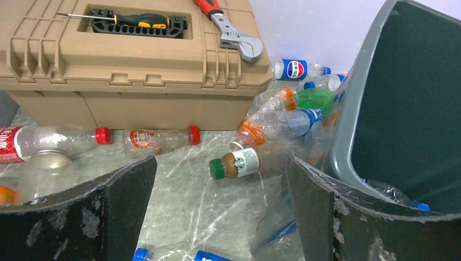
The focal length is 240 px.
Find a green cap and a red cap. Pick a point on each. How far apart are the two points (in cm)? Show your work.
Green cap: pixel (216, 168), depth ≈ 45.2 cm
Red cap: pixel (194, 130), depth ≈ 49.5 cm
Difference across the image ≈ 8.8 cm
Depth difference = 49.5 − 45.2 = 4.3 cm
Distance = √(difference across the image² + depth difference²) = √(8.8² + 4.3²) = 9.8 cm
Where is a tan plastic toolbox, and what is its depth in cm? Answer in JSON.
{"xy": [87, 79], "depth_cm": 33.8}
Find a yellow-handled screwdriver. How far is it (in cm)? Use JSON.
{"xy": [146, 20], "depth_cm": 37.8}
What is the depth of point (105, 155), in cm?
46.6
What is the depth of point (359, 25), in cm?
62.9
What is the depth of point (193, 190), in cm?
45.8
